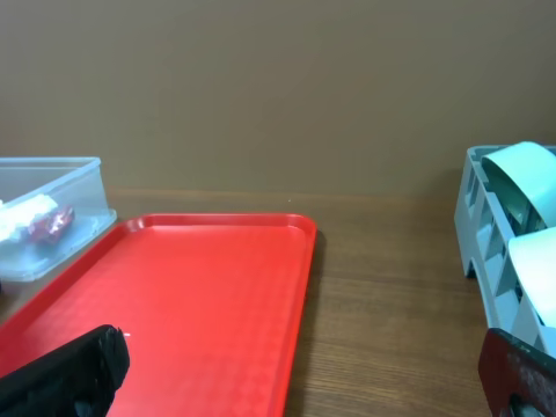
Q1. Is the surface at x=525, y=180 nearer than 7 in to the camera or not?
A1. No.

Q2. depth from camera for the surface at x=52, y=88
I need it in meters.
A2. Around 0.702 m.

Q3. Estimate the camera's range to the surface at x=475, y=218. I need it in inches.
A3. Around 15.0 in.

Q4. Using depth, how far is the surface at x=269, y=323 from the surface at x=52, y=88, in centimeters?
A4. Around 61.8 cm.

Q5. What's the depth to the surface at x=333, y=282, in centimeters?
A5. Around 42.0 cm.

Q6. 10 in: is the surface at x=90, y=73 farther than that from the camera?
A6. Yes.

